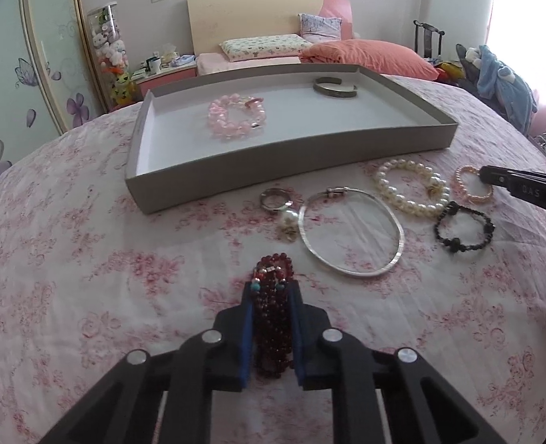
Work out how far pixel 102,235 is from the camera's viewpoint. about 153 mm
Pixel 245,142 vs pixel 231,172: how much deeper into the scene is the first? about 53 mm
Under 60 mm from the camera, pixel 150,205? no
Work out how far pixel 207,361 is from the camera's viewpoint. about 65 mm
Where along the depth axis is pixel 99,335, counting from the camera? about 106 mm
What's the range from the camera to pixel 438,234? about 149 mm
